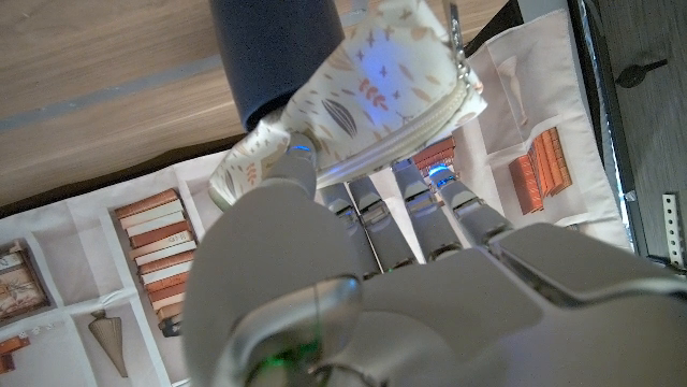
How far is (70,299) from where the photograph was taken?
0.468 metres

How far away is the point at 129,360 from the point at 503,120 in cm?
84.2

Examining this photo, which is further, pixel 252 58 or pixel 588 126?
pixel 588 126

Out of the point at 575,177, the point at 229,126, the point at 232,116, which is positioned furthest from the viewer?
the point at 575,177

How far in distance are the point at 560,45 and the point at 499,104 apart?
7.33 inches

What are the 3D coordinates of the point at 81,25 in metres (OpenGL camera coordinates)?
(-0.189, 0.119, -0.171)

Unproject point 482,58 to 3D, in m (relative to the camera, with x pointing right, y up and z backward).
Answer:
(0.251, 0.245, -0.432)

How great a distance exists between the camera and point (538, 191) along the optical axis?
449mm

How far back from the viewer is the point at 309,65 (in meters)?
0.128

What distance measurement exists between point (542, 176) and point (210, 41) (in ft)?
2.045

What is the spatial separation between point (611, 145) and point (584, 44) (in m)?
0.507

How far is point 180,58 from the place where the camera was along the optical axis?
0.758 ft

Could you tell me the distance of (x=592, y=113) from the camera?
4.266 feet

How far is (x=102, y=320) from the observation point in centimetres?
46.6

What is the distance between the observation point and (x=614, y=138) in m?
1.238

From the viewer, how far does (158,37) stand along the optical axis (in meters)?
0.200

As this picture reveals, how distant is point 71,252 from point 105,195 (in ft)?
0.402

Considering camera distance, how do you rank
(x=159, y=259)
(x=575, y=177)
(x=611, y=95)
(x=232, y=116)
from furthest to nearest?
(x=611, y=95)
(x=575, y=177)
(x=159, y=259)
(x=232, y=116)

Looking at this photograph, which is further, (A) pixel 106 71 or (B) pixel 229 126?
(B) pixel 229 126

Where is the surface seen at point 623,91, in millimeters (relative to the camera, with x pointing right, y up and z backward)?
(1350, 505, -1154)

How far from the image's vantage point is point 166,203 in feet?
1.485

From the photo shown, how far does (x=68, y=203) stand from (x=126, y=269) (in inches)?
5.85

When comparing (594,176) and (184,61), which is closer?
(184,61)
